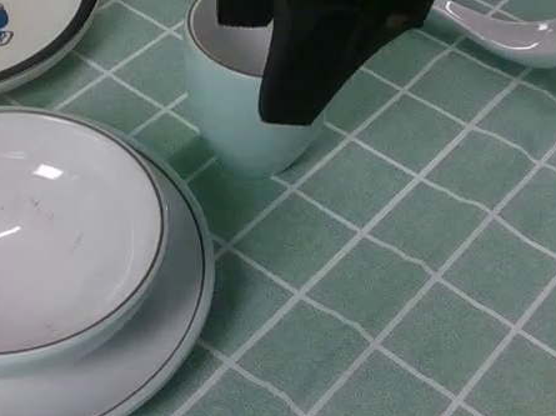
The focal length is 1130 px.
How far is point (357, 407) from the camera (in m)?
0.444
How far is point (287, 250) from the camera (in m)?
0.499
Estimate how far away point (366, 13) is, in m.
0.366
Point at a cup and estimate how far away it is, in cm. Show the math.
Location: (255, 144)
Edges: (191, 5), (285, 167)
Size in pixels = sqrt((285 - 191)^2 + (167 - 5)^2) = 187 px
Real size ≈ 8.9 cm
Distance from the camera = focal length * real size / size in pixels = 1130 * 8.9 / 187 = 53.8 cm
